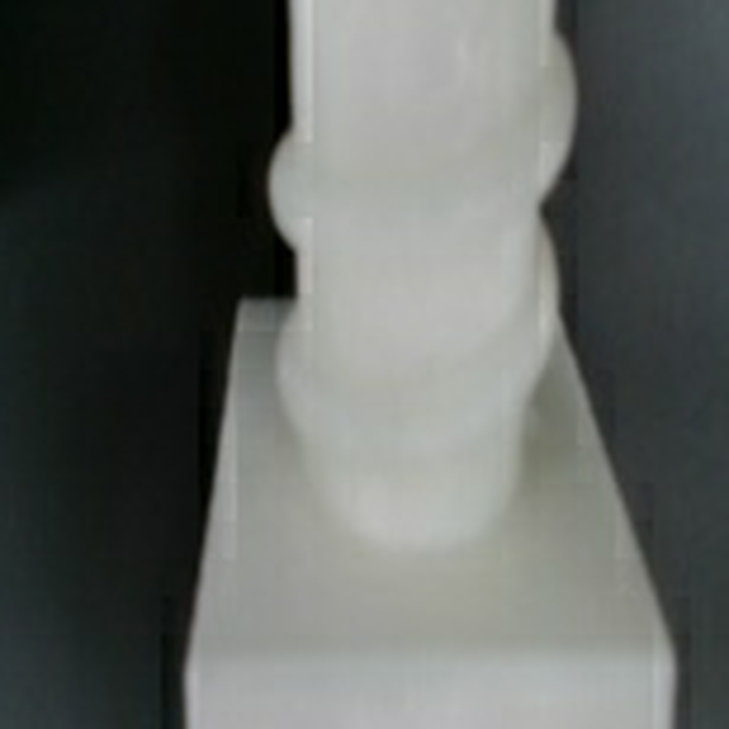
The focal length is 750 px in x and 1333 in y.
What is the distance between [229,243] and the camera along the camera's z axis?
0.101m

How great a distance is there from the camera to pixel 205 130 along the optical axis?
0.323ft

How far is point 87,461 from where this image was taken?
104mm

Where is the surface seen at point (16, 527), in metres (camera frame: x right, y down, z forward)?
(-0.049, 0.013, 0.105)

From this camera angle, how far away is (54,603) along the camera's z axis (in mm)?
107

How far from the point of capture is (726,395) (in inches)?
4.14

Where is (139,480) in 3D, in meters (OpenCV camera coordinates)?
(-0.032, 0.009, 0.105)

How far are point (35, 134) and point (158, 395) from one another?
0.025m

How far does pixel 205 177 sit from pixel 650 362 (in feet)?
0.204

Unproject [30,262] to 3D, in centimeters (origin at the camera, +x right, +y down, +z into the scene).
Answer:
(-4.5, -0.8, 10.0)

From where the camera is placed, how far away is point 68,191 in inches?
3.90

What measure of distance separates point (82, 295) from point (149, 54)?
0.81 inches

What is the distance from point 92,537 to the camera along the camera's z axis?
10.6cm

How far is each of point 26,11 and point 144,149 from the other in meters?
0.017

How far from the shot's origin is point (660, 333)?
4.06 inches

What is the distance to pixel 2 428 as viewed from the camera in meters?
0.103
